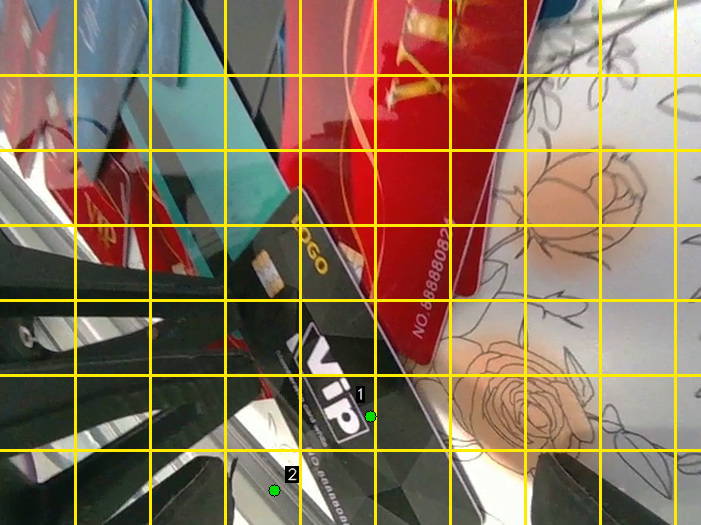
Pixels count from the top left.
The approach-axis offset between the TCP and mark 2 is 54 mm.
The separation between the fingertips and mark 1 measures 31 mm.
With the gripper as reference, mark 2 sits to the left.
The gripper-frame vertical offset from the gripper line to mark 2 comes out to 58 mm down.
